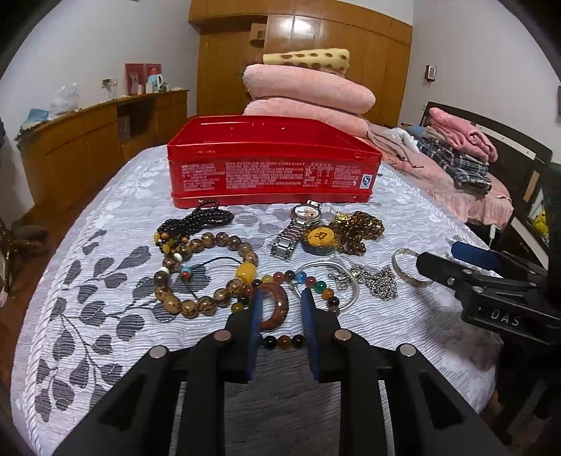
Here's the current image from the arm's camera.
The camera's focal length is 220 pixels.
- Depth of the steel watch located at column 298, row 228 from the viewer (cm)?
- Roughly 19.1 cm.
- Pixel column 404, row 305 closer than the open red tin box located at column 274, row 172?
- yes
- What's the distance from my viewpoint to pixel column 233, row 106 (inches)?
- 127.4 in, roughly.
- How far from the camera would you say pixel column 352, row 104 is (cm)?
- 84.8 cm.
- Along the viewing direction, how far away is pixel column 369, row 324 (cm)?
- 12.5 cm.
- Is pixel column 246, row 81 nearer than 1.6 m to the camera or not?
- yes
